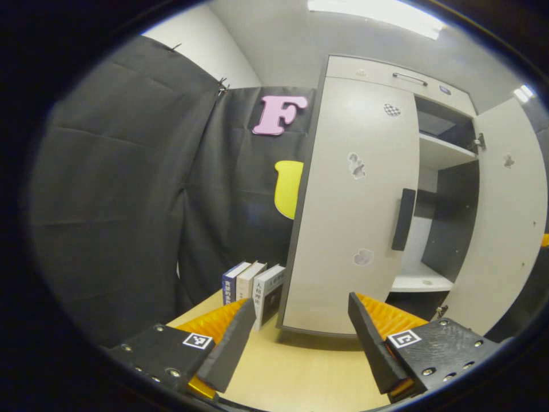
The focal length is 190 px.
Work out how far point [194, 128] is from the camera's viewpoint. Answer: Point [194, 128] lies at roughly 0.954 metres from the camera.
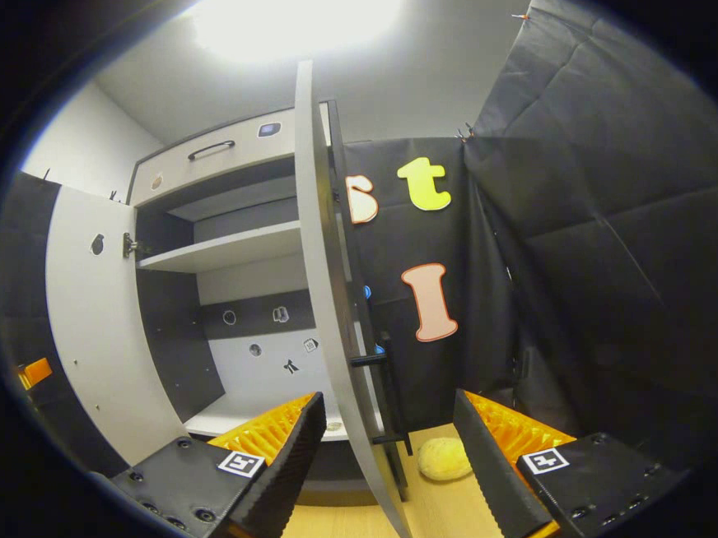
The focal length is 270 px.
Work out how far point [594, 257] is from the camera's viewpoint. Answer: Point [594, 257] lies at roughly 0.393 metres from the camera.
